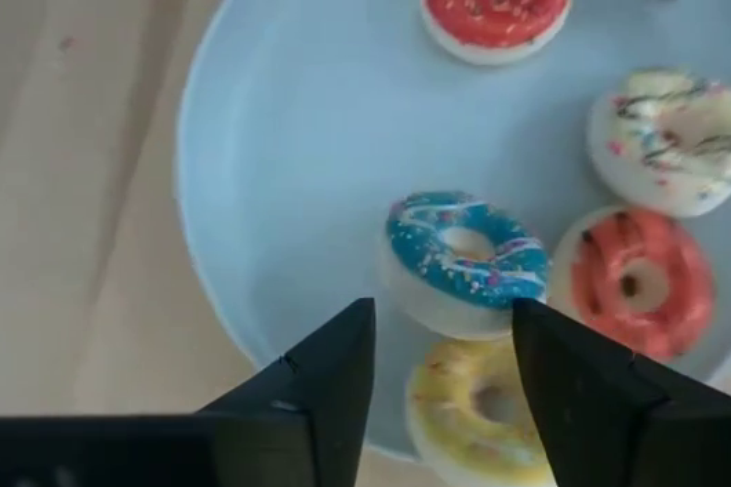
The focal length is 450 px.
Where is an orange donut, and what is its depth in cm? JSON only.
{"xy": [636, 291], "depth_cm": 13.1}
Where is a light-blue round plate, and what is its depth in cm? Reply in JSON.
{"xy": [338, 119], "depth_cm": 15.6}
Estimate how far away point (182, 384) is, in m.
0.144
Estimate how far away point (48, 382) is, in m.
0.143
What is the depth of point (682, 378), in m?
0.069
